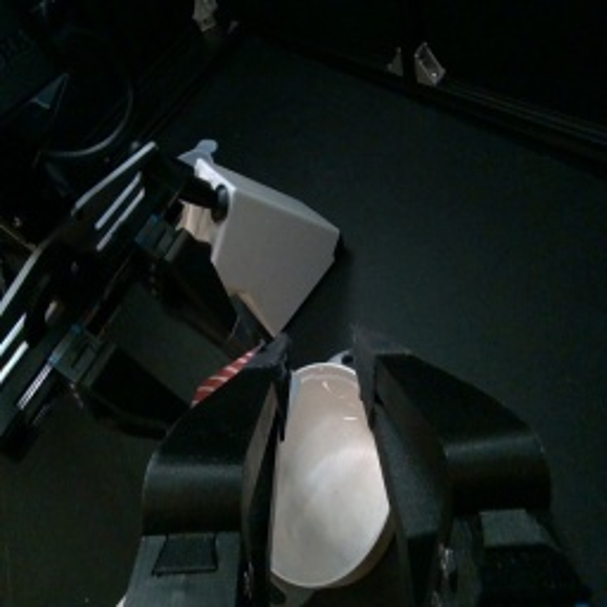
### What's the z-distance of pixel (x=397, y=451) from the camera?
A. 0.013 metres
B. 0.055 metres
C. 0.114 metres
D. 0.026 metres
C.

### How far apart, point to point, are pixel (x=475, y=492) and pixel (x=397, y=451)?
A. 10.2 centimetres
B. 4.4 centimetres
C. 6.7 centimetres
B.

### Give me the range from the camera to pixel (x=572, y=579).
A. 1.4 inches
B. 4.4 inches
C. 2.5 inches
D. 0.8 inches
C.

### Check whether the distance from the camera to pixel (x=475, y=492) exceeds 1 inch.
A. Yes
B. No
A.

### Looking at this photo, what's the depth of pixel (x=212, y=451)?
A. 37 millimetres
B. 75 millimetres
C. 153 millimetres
B.

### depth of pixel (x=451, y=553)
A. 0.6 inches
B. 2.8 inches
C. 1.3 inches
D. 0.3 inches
B.

